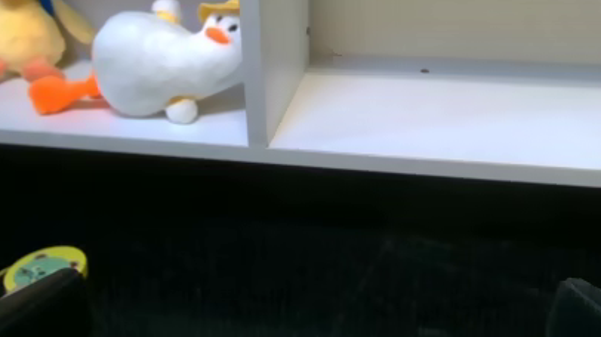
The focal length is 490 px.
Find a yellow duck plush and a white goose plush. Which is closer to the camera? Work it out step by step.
Yellow duck plush: at (18, 16), depth ≈ 41.7 cm
White goose plush: at (163, 67), depth ≈ 33.5 cm
Comparison: 33.5 < 41.7
Answer: white goose plush
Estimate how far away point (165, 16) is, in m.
0.363
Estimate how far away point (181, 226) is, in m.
0.393
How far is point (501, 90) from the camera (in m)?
0.413
